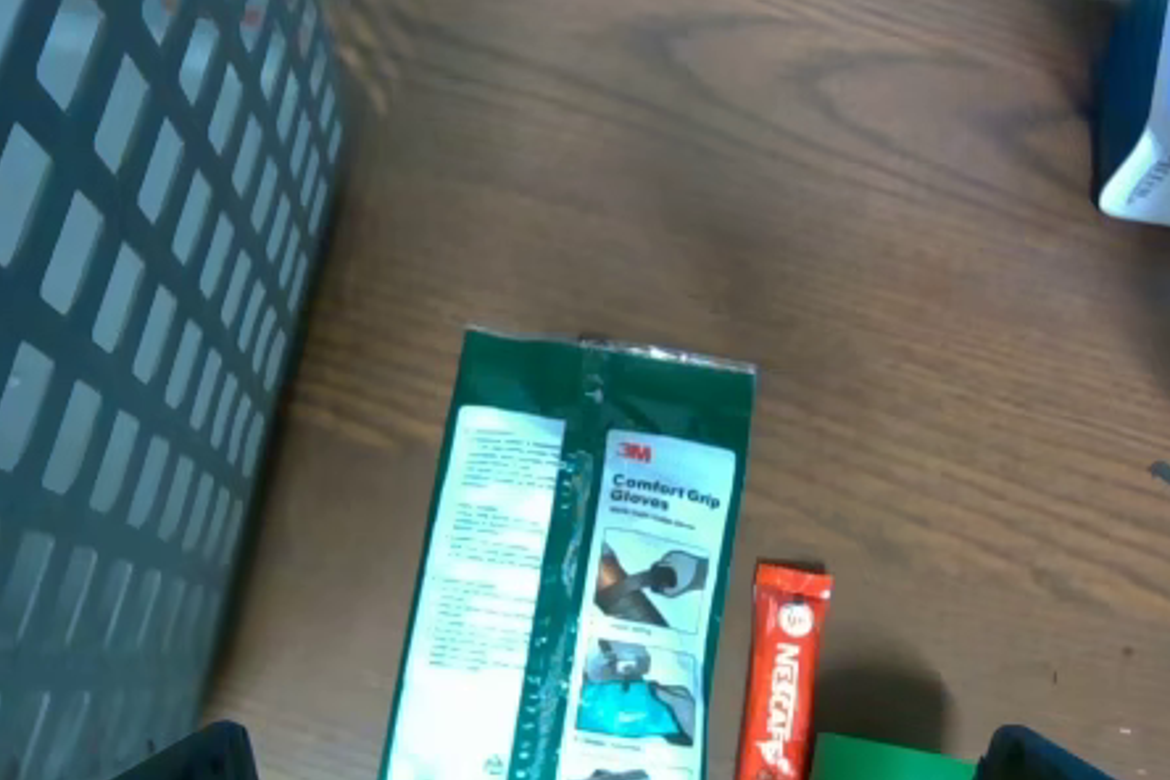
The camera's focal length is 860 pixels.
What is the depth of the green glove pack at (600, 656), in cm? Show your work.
Real span ≈ 12.9 cm
Endpoints: (409, 634), (710, 669)
Apparent span = sqrt((710 - 409)^2 + (669 - 634)^2) = 303 px
Distance from the camera = focal length * real span / apparent span = 860 * 12.9 / 303 = 36.6 cm
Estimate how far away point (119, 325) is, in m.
0.21
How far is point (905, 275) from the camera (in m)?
0.43
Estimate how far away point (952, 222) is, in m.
0.44
